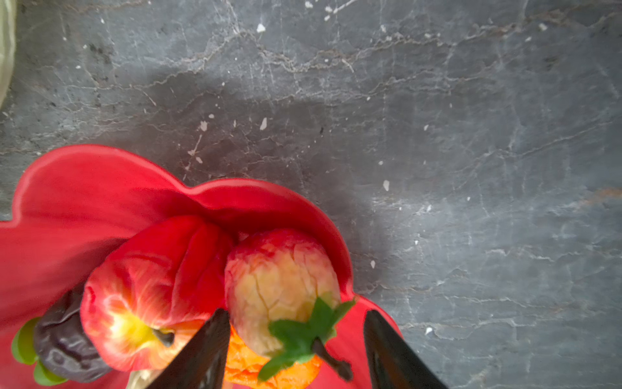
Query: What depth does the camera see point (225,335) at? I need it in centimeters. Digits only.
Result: 8.7
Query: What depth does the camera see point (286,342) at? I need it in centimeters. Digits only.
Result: 8.0
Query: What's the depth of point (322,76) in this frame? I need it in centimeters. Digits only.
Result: 12.2
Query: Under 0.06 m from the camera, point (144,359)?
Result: No.
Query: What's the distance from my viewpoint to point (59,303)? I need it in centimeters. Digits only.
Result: 12.0
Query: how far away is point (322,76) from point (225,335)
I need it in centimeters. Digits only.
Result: 12.8
